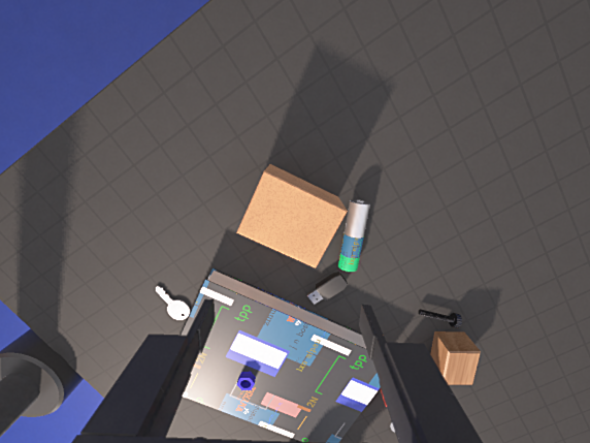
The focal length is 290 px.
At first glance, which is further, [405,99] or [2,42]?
[2,42]

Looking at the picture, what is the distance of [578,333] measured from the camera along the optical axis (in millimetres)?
311

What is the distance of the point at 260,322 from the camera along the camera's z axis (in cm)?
28.2

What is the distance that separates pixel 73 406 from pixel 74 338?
1.502 meters

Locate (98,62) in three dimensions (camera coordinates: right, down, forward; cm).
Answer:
(-62.8, -50.6, 93.8)

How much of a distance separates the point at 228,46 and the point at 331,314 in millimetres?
265

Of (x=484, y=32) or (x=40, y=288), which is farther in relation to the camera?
(x=40, y=288)

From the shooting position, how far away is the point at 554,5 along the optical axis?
228mm

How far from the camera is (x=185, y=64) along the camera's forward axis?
0.241 metres

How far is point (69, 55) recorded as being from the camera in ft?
3.060

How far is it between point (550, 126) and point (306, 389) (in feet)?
1.092

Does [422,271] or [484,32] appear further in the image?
[422,271]

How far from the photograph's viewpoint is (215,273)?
289 millimetres

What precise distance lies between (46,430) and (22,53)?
1.658 metres

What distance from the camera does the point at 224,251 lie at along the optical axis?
0.288m

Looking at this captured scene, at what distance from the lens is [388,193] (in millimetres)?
270

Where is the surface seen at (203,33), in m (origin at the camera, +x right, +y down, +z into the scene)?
(-0.072, -0.149, 0.235)
